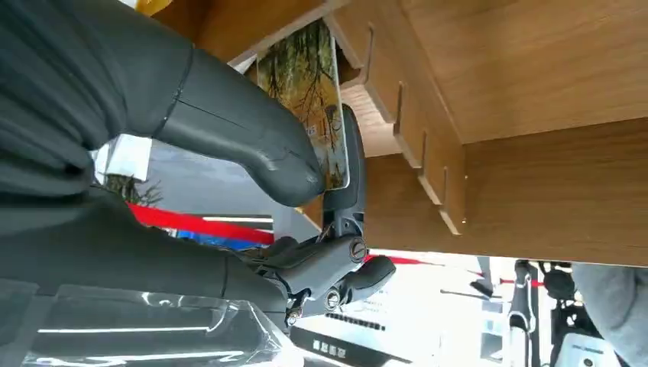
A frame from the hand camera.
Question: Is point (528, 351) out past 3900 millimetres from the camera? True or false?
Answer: false

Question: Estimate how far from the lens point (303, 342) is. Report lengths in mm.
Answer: about 5836 millimetres

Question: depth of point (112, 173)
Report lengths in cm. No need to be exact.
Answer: about 257 centimetres

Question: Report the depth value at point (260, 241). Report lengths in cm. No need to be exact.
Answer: about 118 centimetres

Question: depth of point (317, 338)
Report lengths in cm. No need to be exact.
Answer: about 571 centimetres

